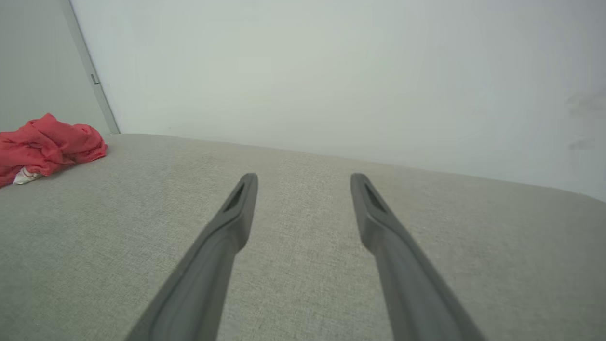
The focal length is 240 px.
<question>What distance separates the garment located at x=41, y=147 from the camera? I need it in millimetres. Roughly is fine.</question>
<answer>About 368 millimetres.</answer>
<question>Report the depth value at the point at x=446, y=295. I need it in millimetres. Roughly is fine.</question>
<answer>About 56 millimetres.</answer>
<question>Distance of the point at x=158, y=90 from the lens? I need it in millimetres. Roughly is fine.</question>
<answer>About 741 millimetres.</answer>
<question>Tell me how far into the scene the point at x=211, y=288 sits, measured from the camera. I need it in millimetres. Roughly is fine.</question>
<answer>About 64 millimetres.</answer>
